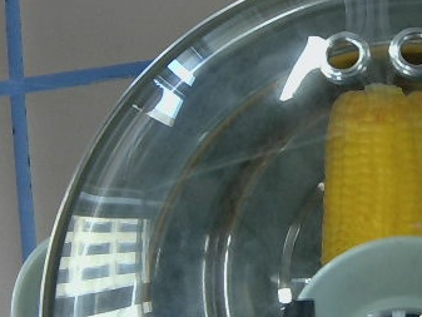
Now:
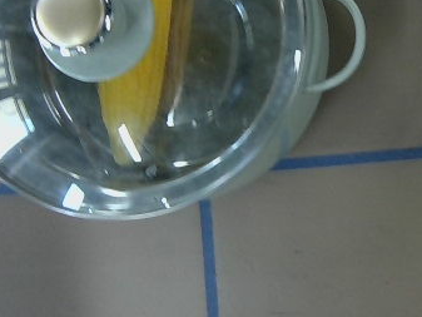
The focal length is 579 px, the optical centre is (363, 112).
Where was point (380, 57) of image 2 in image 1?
out of view
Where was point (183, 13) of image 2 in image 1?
out of view
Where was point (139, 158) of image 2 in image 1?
out of view
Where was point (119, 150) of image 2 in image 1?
out of view
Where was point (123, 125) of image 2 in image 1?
out of view
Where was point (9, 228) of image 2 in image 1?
out of view
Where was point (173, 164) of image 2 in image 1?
out of view
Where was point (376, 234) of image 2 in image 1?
out of view
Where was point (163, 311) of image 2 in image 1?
out of view
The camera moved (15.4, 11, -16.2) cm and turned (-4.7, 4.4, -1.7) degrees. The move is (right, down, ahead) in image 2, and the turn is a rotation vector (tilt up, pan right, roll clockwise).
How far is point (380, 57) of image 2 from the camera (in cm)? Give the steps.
Same point in image 1: out of view, so can't triangulate
Depth ≈ 49.4 cm
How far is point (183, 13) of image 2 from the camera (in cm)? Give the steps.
Same point in image 1: out of view, so can't triangulate
Depth ≈ 44.9 cm
